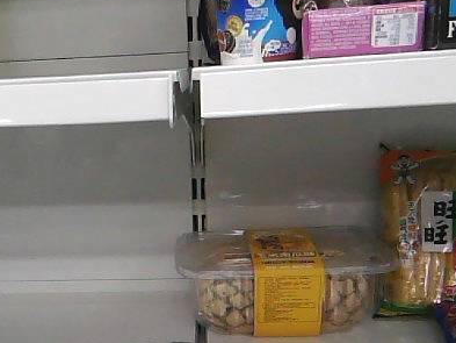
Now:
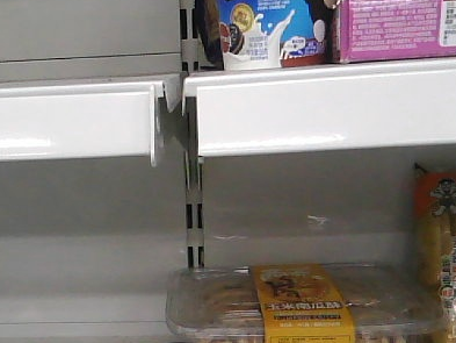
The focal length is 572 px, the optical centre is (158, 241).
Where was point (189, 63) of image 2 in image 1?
[194, 60]
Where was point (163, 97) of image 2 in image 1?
[177, 81]
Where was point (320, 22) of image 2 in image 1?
[292, 29]
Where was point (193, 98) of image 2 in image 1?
[198, 81]
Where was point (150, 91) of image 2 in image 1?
[168, 77]
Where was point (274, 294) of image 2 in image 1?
[263, 247]
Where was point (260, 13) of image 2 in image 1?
[247, 22]
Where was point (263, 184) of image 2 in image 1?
[256, 161]
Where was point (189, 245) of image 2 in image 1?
[194, 214]
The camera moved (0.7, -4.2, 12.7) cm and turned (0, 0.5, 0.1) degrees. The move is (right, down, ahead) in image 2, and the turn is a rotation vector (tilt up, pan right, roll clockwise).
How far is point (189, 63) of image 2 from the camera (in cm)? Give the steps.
Match in image 1: (194, 60)
Lens distortion: small
With the camera's turn undone = (194, 60) rotated by (0, -0.5, -0.1) degrees = (189, 60)
Parallax in y = 60 − 63 = -3 px, too small to triangulate
Depth by eye ≈ 58.4 cm
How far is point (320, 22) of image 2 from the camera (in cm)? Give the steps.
Match in image 1: (292, 29)
Lens distortion: small
With the camera's turn undone = (292, 29) rotated by (0, -0.5, -0.1) degrees = (286, 29)
Parallax in x = 286 − 320 = -34 px
Pixels from centre = 286 − 158 = 128 px
Depth = (focal length × move right − pixels from centre × move ahead) / parallax = (572 × 0.7 − 128 × 12.7) / (-34) = (400.4 − 1625.6) / (-34) = -1225.2 / (-34) = 36.0 cm
